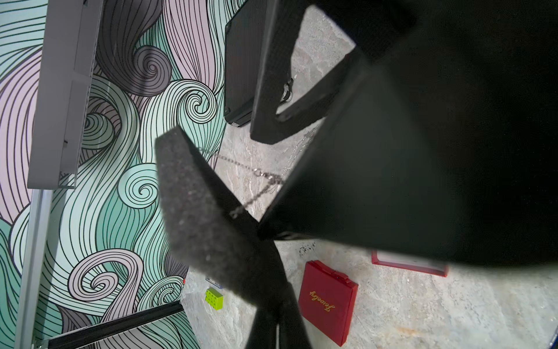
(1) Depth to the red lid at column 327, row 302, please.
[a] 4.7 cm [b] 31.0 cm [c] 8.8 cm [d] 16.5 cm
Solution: b
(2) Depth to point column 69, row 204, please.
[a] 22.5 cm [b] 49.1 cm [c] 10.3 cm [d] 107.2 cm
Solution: b
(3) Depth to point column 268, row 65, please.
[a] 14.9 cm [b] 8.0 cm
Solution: b
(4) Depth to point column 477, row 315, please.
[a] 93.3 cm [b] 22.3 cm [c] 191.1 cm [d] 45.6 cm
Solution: b
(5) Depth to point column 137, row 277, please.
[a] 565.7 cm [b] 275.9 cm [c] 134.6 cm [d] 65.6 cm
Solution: d
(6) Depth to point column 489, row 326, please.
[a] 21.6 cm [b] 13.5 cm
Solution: a
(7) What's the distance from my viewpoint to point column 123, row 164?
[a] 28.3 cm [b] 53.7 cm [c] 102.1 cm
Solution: b
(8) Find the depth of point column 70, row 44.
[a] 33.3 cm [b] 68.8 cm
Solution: a
